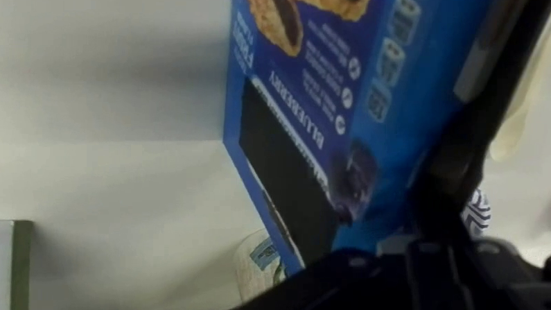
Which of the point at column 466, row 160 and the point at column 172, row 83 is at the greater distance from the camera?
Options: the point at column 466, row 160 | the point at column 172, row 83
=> the point at column 172, row 83
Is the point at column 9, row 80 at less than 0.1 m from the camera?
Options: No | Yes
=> No
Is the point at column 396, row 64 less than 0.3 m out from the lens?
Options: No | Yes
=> Yes
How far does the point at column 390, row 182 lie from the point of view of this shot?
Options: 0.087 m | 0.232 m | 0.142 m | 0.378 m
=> 0.142 m
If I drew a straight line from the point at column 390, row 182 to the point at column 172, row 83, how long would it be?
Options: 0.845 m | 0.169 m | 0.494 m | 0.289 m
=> 0.169 m
